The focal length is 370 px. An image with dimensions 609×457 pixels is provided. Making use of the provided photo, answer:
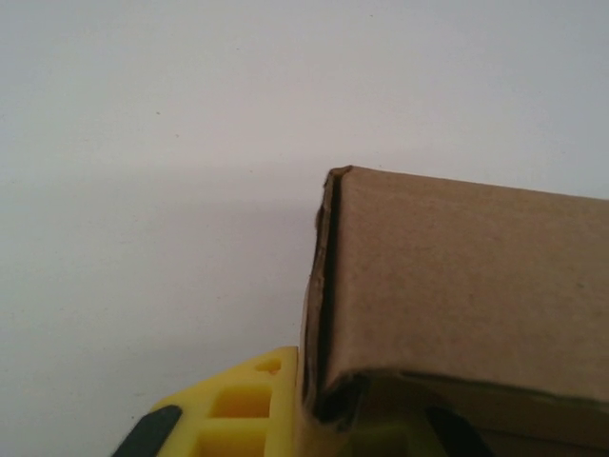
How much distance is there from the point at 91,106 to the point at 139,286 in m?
0.130

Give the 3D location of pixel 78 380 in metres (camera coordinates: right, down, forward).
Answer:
(-0.080, 0.055, 0.133)

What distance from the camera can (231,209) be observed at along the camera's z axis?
0.180 meters

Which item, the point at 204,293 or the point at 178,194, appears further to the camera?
the point at 178,194

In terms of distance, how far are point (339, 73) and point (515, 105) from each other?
11.4 centimetres

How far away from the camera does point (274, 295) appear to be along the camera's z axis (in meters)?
0.155

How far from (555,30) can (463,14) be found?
0.233 feet

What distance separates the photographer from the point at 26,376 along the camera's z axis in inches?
5.26

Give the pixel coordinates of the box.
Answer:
[457,276]

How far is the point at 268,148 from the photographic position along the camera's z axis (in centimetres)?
20.5

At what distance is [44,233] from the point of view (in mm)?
168

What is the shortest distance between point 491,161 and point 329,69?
0.120 m

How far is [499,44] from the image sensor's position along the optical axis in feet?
0.911

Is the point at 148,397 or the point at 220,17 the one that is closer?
the point at 148,397

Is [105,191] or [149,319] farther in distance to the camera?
[105,191]

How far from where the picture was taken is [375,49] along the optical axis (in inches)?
10.47

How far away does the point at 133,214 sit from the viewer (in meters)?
0.176

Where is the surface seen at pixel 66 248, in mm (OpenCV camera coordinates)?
(-104, 9, 164)
